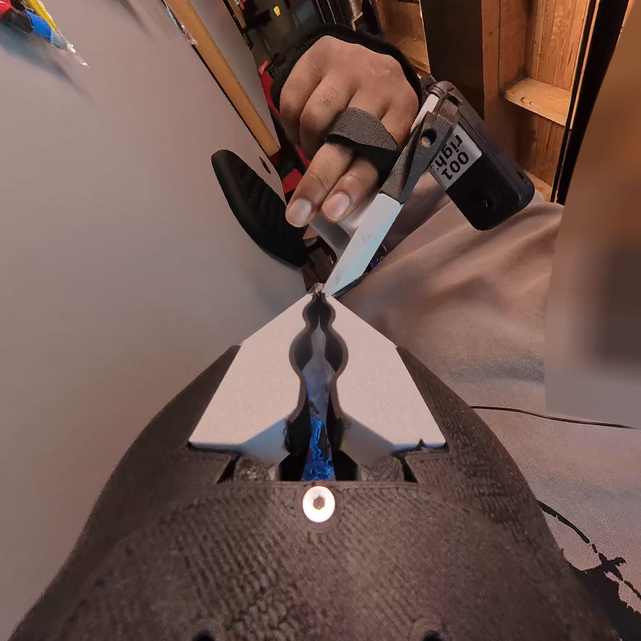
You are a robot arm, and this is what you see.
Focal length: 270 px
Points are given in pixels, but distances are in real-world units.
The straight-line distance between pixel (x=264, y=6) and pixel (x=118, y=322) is 6.178 m.
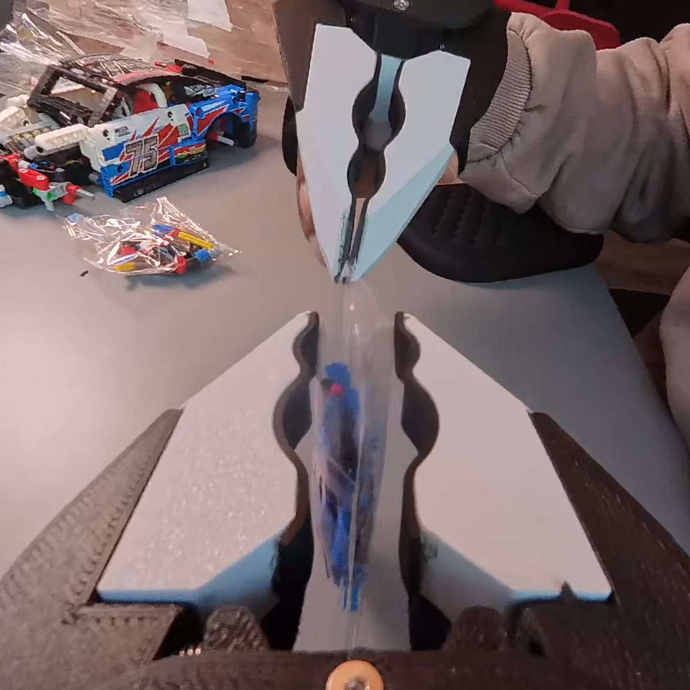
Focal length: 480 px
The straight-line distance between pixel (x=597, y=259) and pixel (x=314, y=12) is 0.351 m.
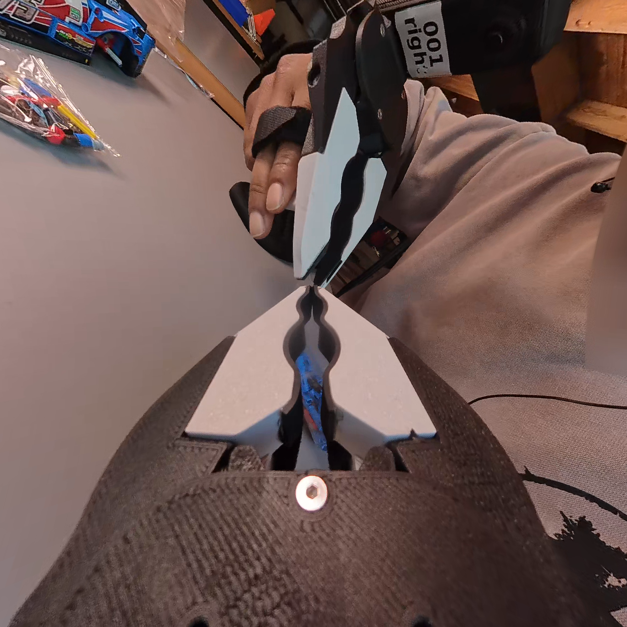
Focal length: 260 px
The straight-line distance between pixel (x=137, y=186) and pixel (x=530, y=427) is 0.365 m.
